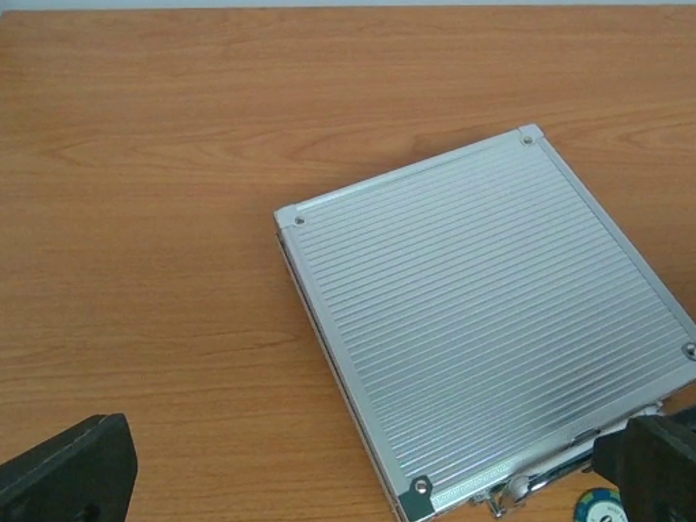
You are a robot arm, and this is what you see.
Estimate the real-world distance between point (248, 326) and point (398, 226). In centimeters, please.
12.9
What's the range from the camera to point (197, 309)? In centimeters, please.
38.5
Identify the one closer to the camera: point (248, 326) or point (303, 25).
point (248, 326)
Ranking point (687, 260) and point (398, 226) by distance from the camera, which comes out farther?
point (687, 260)
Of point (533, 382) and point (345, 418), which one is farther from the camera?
point (345, 418)
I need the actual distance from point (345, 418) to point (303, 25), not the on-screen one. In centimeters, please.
40.0
